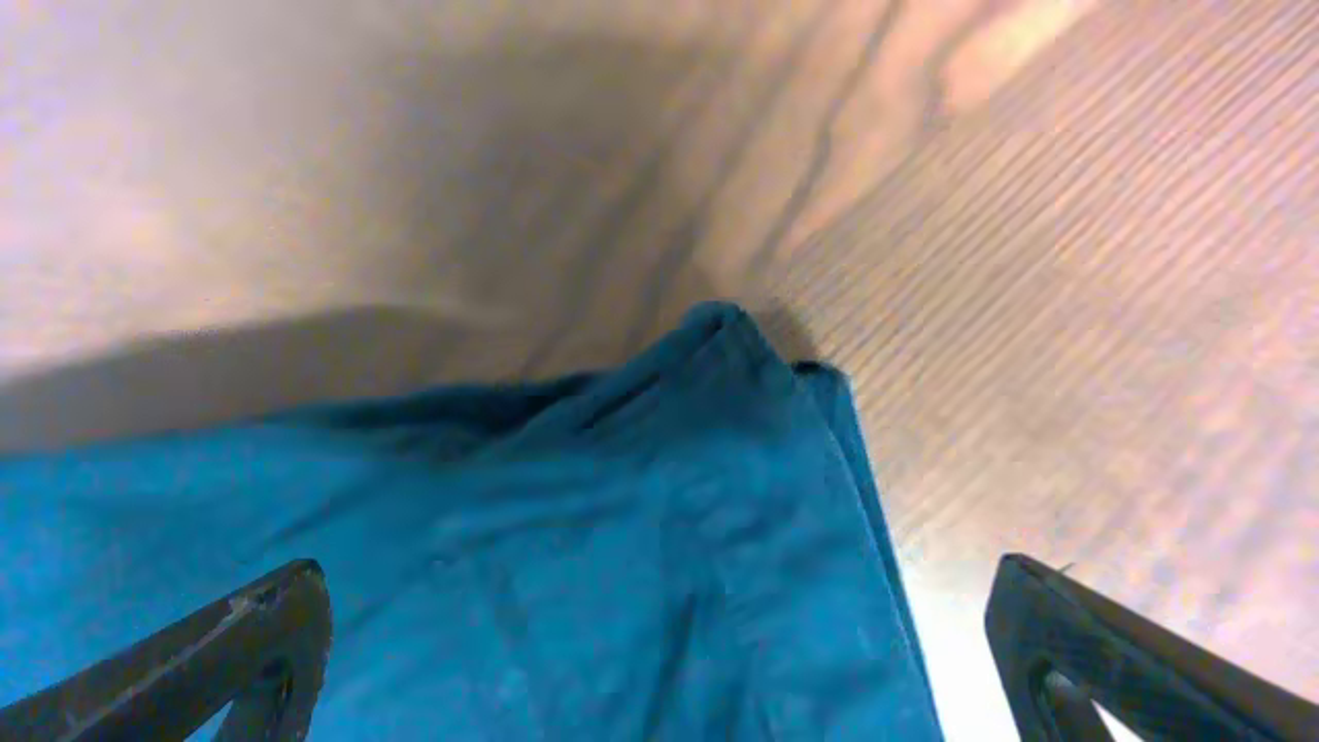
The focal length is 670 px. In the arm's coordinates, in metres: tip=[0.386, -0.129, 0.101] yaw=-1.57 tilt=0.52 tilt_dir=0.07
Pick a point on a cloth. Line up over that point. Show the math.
Cloth: pixel (617, 538)
Where the gripper would land: (670, 517)
Offset right in the picture ≈ -0.016 m
Offset up in the picture ≈ -0.006 m
Picture right, in the arm's axes = (cos(yaw), sin(yaw)) = (cos(-1.57), sin(-1.57)) = (0.001, -1.000)
Picture up, in the arm's axes = (-sin(yaw), cos(yaw)) = (1.000, 0.001)
Move = offset right * picture right + offset up * picture up = -0.016 * (0.001, -1.000) + (-0.006) * (1.000, 0.001) = (-0.006, 0.016) m
New position = tip + move = (0.386, -0.129) + (-0.006, 0.016) = (0.380, -0.113) m
Distance to move = sqrt((-0.006)^2 + 0.016^2) = 0.017 m
Lined up before the move (within 0.02 m)? 0.017 < 0.02, so yes
